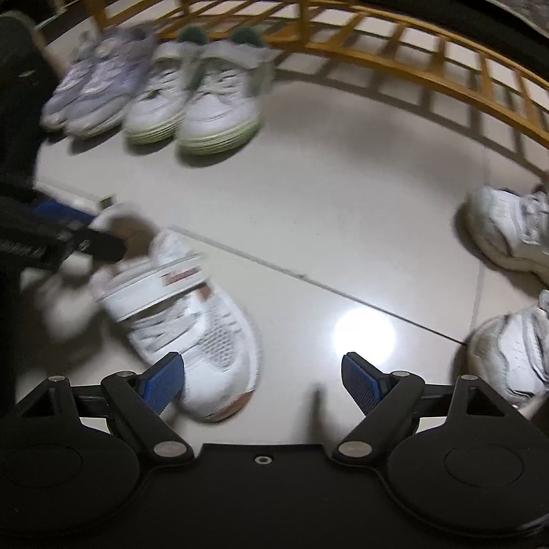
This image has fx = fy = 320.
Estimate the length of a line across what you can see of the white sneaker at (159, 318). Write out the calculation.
True size ≈ 5.5 cm
Edges: (130, 341), (206, 283)
Size in pixels = sqrt((206 - 130)^2 + (341 - 283)^2) = 96 px
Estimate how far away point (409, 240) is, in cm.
23.3
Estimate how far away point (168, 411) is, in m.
0.196
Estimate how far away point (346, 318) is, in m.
0.214
